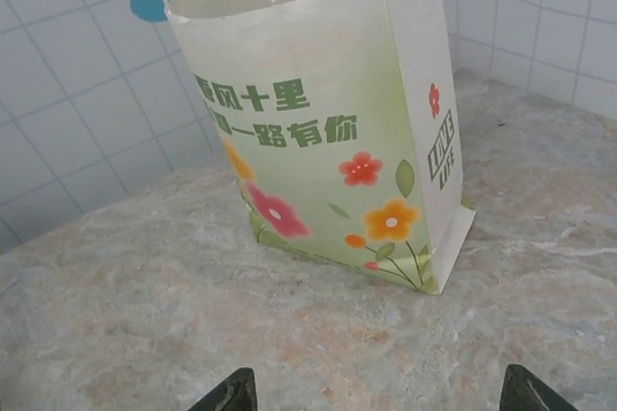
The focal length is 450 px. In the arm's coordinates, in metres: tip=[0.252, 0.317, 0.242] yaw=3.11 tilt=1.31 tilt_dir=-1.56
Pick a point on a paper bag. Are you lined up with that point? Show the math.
Paper bag: at (315, 47)
Spot straight below the gripper: below the picture
Error right in the picture ≈ -0.033 m
Error up in the picture ≈ 0.200 m
Picture right, in the arm's axes = (cos(yaw), sin(yaw)) = (cos(3.11), sin(3.11)) = (-1.000, 0.032)
Picture up, in the arm's axes = (-sin(yaw), cos(yaw)) = (-0.032, -1.000)
Move = error right × picture right + error up × picture up = -0.033 × (-1.000, 0.032) + 0.200 × (-0.032, -1.000) = (0.027, -0.201) m
New position = tip + move = (0.252, 0.317) + (0.027, -0.201) = (0.279, 0.116) m
Distance to move = √(0.027² + (-0.201)²) = 0.203 m
Lined up (within 0.02 m)? 0.203 ≥ 0.02, so no
